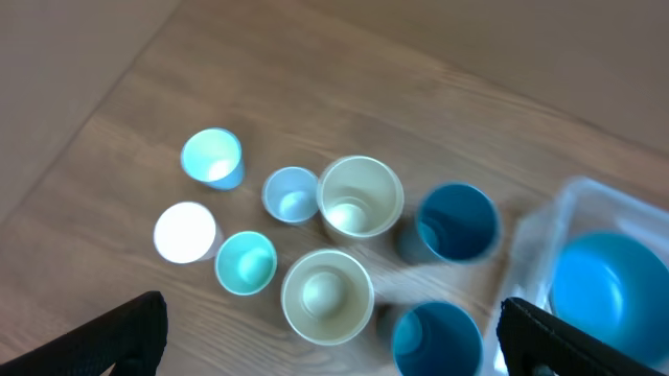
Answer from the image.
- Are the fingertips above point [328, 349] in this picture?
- Yes.
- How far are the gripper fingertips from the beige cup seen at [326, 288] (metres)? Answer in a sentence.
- I'd put it at 0.414m.
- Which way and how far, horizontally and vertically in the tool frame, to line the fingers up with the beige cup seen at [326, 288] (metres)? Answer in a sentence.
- Move the gripper 0.015m left and 0.275m down.
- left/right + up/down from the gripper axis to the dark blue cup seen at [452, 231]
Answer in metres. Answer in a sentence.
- It's 0.159m right and 0.185m down.
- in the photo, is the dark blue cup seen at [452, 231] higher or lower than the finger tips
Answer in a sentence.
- In the photo, the dark blue cup seen at [452, 231] appears higher than the finger tips.
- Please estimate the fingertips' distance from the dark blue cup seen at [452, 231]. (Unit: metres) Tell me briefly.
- Looks like 0.405m.
